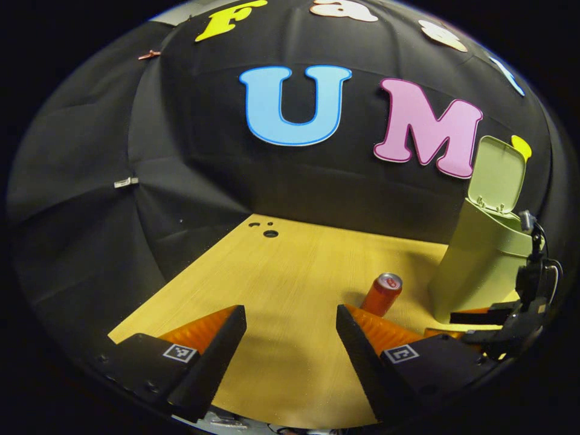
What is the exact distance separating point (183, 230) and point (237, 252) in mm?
340

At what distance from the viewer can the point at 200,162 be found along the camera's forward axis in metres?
0.68

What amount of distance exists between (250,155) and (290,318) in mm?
565

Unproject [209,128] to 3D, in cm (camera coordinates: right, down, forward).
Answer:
(-28.7, -36.6, 58.7)

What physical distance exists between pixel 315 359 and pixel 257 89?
2.576ft

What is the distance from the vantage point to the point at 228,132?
584 millimetres

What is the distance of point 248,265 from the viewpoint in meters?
0.51

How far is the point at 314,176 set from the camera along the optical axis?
24.27 inches

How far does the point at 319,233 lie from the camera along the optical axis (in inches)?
27.95

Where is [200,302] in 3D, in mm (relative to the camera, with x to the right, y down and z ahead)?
(-198, 214, 359)

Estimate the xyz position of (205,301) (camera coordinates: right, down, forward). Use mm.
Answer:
(-189, 212, 364)

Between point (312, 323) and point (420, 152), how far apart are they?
1.951ft

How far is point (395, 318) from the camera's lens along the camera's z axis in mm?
336

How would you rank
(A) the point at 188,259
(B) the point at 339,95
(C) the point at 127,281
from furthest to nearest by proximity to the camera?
(A) the point at 188,259, (C) the point at 127,281, (B) the point at 339,95

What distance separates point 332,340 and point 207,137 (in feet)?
2.55

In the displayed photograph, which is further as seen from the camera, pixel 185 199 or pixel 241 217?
pixel 241 217

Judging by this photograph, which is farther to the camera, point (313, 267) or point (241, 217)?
point (241, 217)

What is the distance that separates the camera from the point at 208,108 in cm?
53.9

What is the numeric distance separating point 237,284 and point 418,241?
0.70 meters

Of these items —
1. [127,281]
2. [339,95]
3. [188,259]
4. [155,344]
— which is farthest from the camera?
[188,259]

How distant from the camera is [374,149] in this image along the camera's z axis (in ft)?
1.66

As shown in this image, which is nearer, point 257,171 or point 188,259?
point 257,171

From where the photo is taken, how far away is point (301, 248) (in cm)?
60.8
